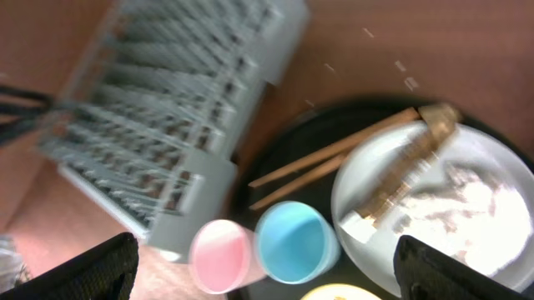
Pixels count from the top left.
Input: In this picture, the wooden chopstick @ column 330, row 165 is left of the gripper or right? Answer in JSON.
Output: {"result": "right"}
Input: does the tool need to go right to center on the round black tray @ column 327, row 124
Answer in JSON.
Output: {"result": true}
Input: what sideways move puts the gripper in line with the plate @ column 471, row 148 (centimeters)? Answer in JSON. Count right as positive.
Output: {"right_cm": 21.7}
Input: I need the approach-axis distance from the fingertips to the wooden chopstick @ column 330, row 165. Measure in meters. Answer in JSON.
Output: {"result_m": 0.249}
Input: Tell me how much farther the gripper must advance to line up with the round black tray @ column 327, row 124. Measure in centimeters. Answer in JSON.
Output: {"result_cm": 29.7}
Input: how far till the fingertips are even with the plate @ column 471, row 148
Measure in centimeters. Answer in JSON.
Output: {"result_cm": 18.7}
